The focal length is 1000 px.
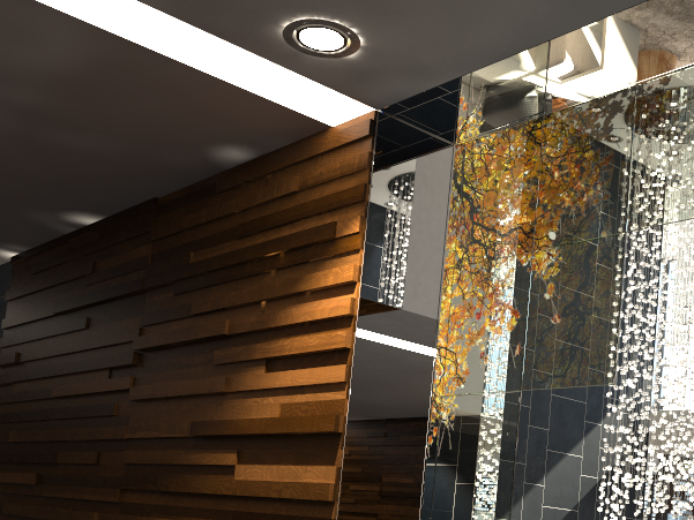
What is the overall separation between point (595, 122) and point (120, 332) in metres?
2.00

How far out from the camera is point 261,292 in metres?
3.14

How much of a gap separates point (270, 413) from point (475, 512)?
51.3 inches

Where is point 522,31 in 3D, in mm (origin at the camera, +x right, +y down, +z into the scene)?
(410, -521, 2417)

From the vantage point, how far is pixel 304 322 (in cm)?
293

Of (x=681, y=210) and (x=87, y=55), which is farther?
(x=681, y=210)

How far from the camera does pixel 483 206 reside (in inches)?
170

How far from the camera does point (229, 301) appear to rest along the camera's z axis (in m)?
3.28

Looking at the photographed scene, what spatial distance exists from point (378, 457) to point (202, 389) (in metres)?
0.79

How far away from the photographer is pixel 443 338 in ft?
14.1

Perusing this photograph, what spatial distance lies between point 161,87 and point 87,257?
1587 millimetres

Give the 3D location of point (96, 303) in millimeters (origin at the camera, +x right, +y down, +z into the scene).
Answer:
(-1020, 187, 4153)

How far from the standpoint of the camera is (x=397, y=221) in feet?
9.55

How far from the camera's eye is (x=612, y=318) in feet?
11.8

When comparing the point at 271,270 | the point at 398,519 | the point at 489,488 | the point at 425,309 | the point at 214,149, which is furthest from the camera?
the point at 489,488

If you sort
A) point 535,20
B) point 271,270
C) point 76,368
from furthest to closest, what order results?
1. point 76,368
2. point 271,270
3. point 535,20

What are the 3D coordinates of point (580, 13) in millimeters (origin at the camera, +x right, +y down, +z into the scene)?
(520, -539, 2310)

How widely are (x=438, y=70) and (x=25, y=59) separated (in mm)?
1128

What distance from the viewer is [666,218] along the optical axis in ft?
11.6

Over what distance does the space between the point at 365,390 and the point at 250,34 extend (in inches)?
37.8

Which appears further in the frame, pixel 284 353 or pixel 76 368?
pixel 76 368

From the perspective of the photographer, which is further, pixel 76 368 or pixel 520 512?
pixel 520 512

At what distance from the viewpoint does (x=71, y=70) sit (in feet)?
9.59
